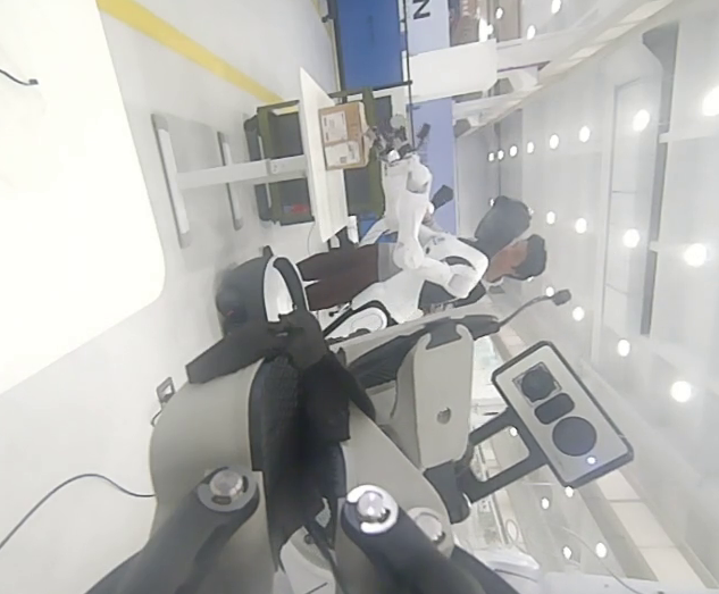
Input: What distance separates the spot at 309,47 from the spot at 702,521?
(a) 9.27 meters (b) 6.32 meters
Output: b
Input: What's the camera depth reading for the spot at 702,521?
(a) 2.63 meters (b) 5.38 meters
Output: b
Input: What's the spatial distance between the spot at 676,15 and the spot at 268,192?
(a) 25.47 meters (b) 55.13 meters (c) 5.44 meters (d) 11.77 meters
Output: c
